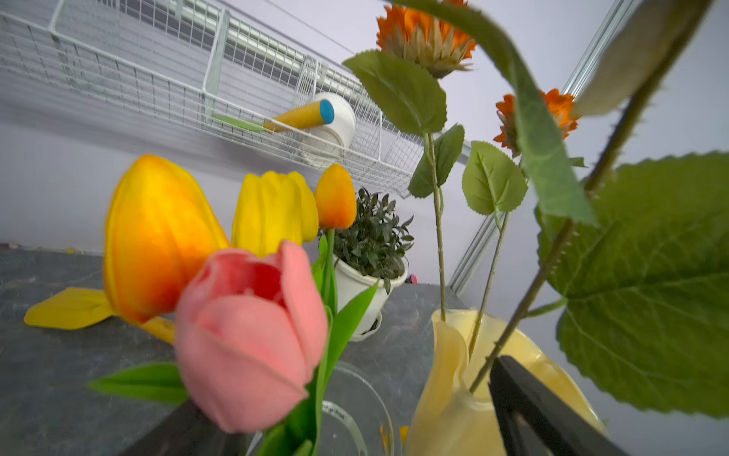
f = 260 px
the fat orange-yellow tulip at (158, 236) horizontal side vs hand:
left
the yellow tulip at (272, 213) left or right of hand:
left
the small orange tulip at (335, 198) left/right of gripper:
left
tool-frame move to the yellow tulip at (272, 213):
left 4.3 cm, then up 4.0 cm, then forward 4.4 cm
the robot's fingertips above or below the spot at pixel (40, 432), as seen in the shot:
above
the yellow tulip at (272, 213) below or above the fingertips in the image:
above
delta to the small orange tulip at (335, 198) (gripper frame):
left 2.2 cm, then up 2.3 cm, then forward 10.6 cm
